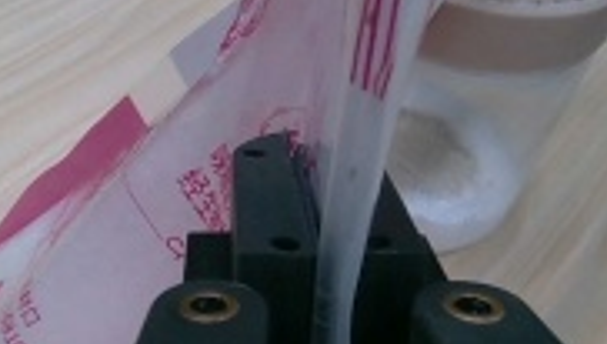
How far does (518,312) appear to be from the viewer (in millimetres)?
76

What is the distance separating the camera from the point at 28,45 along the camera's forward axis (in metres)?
0.28

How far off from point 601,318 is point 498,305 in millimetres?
170

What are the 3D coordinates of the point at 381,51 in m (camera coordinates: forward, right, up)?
(0.077, 0.008, 0.012)

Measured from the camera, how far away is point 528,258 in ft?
0.79

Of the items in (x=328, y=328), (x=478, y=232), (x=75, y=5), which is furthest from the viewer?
(x=75, y=5)

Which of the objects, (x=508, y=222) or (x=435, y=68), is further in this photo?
(x=508, y=222)

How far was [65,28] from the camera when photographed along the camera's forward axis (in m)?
0.29

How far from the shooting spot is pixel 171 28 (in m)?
0.30

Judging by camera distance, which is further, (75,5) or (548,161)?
(75,5)

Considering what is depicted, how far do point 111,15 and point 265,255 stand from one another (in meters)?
0.24

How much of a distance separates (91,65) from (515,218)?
6.50 inches

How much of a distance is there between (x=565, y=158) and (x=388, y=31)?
22.0 centimetres

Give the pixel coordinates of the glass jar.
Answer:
(525, 48)

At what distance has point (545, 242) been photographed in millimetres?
246

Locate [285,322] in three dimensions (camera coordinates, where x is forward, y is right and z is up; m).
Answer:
(0.083, -0.002, -0.017)

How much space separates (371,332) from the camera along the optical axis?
0.273ft

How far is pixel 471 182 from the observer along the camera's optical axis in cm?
21.1
